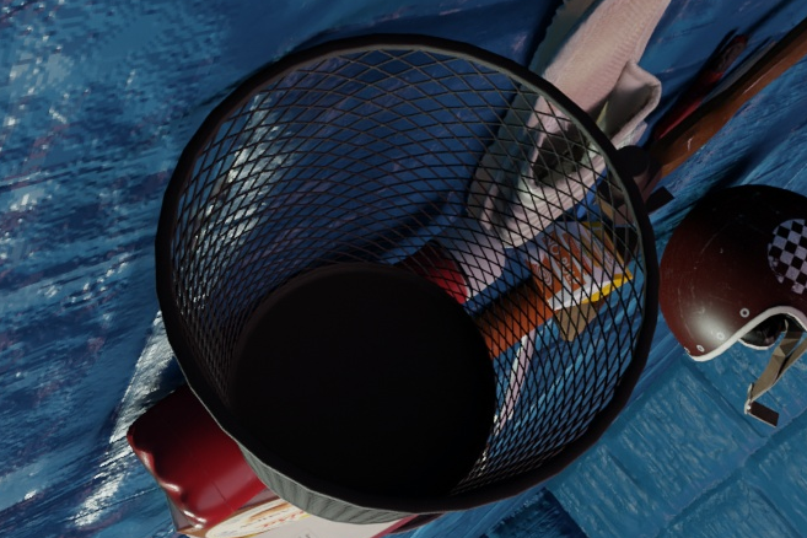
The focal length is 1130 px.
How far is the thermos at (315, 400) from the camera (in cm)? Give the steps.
Edge pixels: (129, 443), (491, 359)
Real size across the line of sight ≈ 21.3 cm
Apparent size = √((491 − 129)² + (443 − 359)²) = 372 px
Depth = focal length × real size ÷ apparent size = 1130 × 21.3 ÷ 372 = 64.7 cm
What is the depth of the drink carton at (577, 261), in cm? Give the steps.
Edge pixels: (532, 277), (612, 237)
Real size across the line of sight ≈ 7.4 cm
Apparent size = √((612 − 532)² + (277 − 237)²) = 89 px
Depth = focal length × real size ÷ apparent size = 1130 × 7.4 ÷ 89 = 94.0 cm
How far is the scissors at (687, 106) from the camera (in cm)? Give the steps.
Edge pixels: (771, 40), (642, 195)
Real size across the line of sight ≈ 16.3 cm
Apparent size = √((771 − 642)² + (195 − 40)²) = 202 px
Depth = focal length × real size ÷ apparent size = 1130 × 16.3 ÷ 202 = 91.2 cm
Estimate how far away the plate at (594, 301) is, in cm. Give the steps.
Edge pixels: (604, 224), (569, 340)
Real size across the line of sight ≈ 11.4 cm
Apparent size = √((604 − 569)² + (340 − 224)²) = 121 px
Depth = focal length × real size ÷ apparent size = 1130 × 11.4 ÷ 121 = 106.5 cm
